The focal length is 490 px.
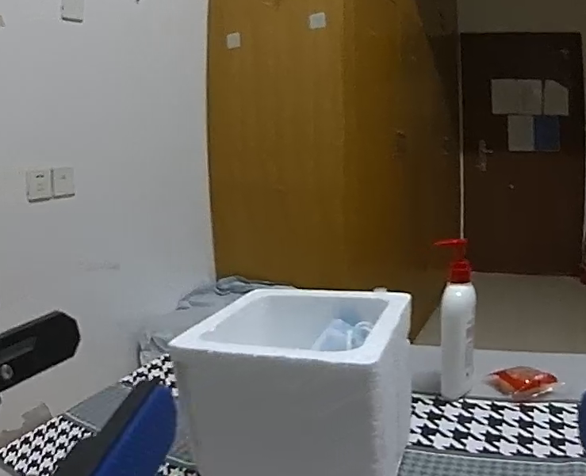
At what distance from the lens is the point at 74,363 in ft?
4.419

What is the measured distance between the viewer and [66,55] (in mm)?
1261

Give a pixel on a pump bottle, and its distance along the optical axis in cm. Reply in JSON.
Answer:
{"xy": [457, 333], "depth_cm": 53.8}

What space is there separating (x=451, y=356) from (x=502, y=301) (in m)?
2.928

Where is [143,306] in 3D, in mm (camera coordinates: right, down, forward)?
(-523, 233, 1617)

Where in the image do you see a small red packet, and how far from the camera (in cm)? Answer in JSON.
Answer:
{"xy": [522, 382], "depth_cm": 52.9}

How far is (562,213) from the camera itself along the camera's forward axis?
3.513 m

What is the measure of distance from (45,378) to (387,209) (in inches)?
60.24

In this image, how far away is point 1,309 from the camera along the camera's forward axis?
112.9cm

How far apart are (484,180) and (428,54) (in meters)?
1.473

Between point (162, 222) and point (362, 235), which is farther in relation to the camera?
point (362, 235)

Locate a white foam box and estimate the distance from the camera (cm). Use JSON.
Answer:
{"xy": [296, 412], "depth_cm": 34.7}

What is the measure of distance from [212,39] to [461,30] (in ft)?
8.829

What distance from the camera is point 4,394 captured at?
3.650 ft

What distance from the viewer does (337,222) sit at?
170.1 cm

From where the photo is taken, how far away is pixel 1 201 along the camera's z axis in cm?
112.9

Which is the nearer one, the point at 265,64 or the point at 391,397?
the point at 391,397

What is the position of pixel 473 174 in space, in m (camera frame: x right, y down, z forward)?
(1.484, -0.536, 3.823)

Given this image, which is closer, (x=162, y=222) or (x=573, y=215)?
(x=162, y=222)

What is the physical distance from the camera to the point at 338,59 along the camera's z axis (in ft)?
5.237
